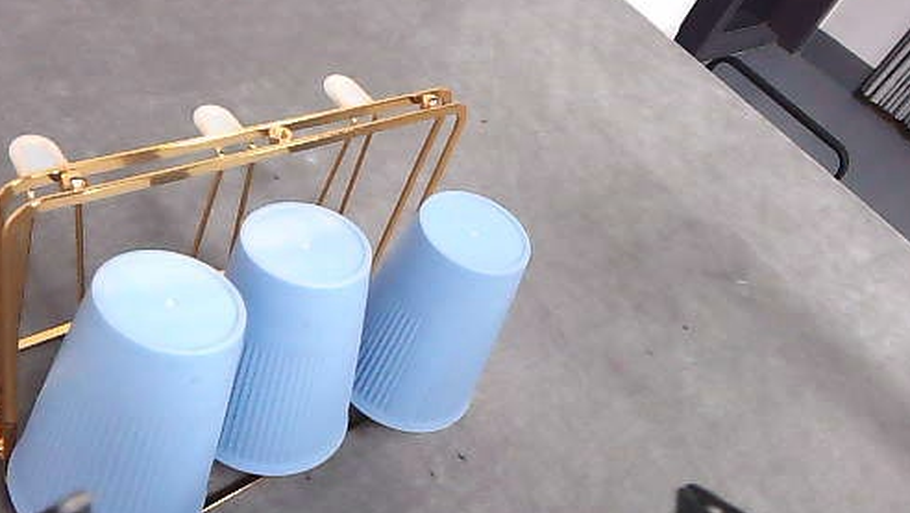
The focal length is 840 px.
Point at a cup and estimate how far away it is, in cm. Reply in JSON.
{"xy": [122, 428], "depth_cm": 30.7}
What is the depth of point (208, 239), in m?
0.54
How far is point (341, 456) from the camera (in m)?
0.47
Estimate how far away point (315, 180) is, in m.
0.61
